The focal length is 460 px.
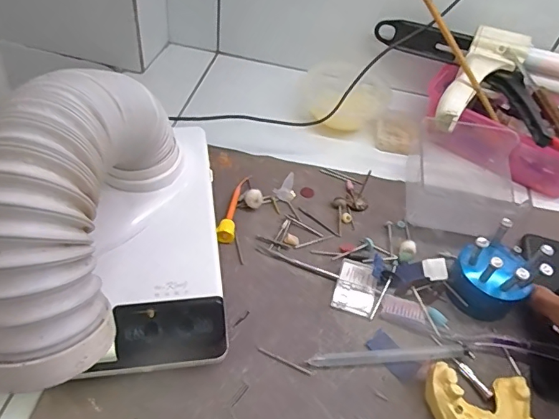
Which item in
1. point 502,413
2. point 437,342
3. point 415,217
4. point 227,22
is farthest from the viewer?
point 227,22

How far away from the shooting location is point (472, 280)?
40.2 centimetres

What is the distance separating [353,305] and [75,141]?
0.271 m

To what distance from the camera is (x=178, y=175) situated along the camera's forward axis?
1.199 ft

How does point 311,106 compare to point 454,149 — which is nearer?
point 454,149

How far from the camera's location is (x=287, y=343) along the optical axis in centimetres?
36.4

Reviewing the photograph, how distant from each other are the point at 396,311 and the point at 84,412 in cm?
25.2

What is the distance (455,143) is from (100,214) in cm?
34.8

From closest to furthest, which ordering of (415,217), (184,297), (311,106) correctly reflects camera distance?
(184,297) < (415,217) < (311,106)

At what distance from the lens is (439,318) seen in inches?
15.24

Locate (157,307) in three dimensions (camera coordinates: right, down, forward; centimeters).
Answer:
(-8.1, 6.5, 30.0)

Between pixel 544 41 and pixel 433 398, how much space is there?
431mm

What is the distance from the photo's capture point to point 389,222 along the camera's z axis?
18.03 inches

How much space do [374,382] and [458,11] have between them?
0.430 meters

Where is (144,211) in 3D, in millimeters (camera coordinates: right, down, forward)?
(-104, 1, 346)

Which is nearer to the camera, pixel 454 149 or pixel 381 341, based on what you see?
pixel 381 341

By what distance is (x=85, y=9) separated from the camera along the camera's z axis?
56.5cm

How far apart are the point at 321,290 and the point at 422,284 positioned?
0.278 ft

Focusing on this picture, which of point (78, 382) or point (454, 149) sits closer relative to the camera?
point (78, 382)

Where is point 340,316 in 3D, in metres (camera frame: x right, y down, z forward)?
(0.050, 0.090, 0.386)

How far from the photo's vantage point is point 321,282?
1.332 feet

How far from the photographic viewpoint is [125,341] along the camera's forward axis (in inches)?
11.55

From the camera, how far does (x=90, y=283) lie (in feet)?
0.665
